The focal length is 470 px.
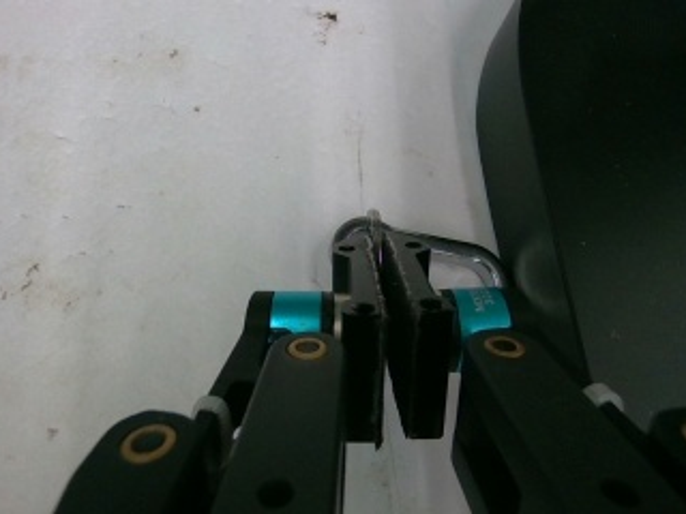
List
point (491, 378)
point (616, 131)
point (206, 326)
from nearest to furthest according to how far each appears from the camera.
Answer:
point (491, 378) < point (206, 326) < point (616, 131)

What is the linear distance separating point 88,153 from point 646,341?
16.2cm

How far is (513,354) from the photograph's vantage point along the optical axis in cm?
6.7

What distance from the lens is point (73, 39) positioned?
0.455ft

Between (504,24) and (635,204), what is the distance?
0.210 feet

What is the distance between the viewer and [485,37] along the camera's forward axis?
0.149 m

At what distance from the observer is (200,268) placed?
12.3 centimetres

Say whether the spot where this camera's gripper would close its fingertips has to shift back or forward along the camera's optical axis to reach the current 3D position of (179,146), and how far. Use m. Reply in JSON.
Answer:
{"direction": "forward", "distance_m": 0.019}

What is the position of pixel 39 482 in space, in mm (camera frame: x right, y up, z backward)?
(-72, -53, -107)

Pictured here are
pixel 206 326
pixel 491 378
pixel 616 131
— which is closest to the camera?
pixel 491 378

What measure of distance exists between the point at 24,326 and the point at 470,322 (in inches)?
4.31

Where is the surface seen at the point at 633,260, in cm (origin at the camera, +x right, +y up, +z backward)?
(8.1, -0.1, -13.3)

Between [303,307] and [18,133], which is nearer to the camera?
[303,307]

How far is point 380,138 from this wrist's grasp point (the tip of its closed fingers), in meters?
0.049

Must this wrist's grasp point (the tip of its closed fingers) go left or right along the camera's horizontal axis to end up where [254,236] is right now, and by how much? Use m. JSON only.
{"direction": "left", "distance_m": 0.029}

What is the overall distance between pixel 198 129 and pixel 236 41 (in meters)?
0.032

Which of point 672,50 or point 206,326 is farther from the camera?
point 672,50

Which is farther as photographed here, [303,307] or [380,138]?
[380,138]

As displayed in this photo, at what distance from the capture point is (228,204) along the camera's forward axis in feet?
0.422

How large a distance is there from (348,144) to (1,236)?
0.098 metres

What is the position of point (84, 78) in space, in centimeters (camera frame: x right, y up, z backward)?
(-7.7, 5.3, -13.5)

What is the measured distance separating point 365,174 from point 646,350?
3.52 inches

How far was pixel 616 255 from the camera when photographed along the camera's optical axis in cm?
13.3

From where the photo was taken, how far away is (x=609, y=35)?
151 millimetres

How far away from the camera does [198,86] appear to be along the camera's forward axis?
137 mm

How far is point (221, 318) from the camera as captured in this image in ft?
0.395

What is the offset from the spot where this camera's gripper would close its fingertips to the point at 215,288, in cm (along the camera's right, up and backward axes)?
(-3.9, -0.2, -1.0)
